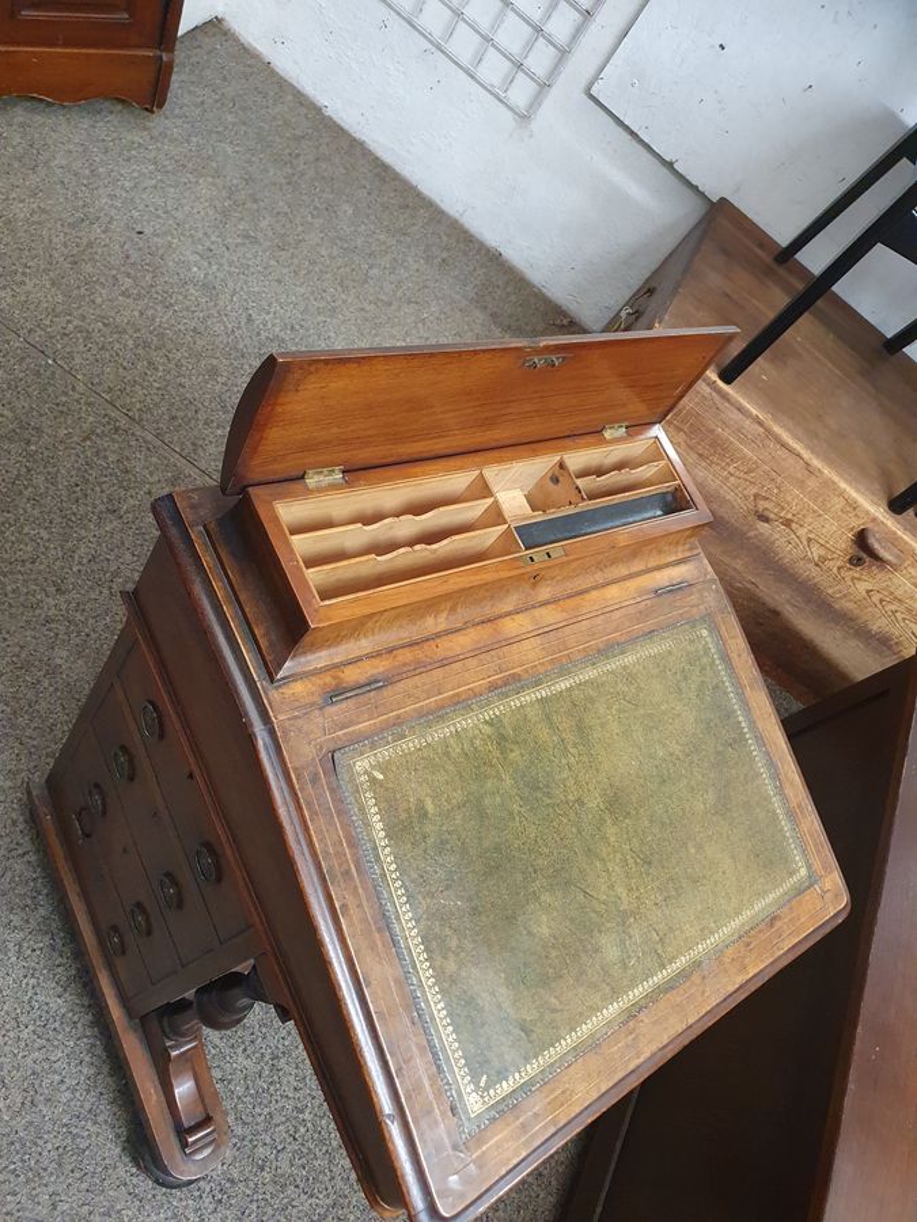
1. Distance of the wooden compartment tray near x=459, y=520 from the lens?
Its depth is about 1.399 m.
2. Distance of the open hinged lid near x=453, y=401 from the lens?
Its depth is about 1.289 m.
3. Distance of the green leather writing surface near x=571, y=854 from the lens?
Its depth is about 1.353 m.
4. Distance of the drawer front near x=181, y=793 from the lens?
Its depth is about 1.381 m.
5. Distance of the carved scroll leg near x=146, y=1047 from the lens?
Its depth is about 1.684 m.
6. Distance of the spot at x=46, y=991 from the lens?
Its depth is about 1.710 m.
